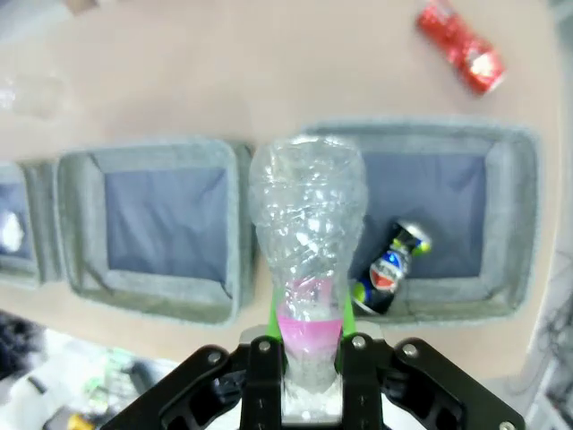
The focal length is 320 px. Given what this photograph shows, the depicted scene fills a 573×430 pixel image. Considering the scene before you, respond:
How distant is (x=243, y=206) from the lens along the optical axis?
36.7cm

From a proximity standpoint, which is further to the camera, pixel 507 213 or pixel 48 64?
pixel 48 64

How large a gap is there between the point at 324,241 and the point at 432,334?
401 millimetres

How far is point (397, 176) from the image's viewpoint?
1.271ft

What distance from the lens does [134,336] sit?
1.639ft

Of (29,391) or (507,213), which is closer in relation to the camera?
(507,213)

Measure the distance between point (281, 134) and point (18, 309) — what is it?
27.53 inches

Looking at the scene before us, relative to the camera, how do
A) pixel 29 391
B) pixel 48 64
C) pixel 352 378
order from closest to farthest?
1. pixel 352 378
2. pixel 48 64
3. pixel 29 391

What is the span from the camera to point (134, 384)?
65.0cm

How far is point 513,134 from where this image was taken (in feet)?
0.969

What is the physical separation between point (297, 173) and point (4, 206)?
0.710 metres

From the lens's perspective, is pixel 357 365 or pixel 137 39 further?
pixel 137 39

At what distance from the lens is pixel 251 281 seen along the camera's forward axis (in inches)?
16.65

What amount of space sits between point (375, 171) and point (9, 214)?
67.4cm

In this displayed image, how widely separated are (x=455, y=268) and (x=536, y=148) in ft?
0.623

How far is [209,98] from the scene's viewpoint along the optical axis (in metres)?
0.413

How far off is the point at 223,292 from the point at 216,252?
0.187 ft

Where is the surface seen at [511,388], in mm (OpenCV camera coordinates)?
(1199, 870, 1277)

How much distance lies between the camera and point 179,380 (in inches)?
3.59

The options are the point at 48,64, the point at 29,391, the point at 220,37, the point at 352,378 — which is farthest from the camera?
the point at 29,391

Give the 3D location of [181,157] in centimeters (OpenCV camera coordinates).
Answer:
(-14.1, -9.0, 42.5)

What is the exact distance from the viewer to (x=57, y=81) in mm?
447

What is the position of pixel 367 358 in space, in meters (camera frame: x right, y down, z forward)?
(0.027, 0.043, 0.098)
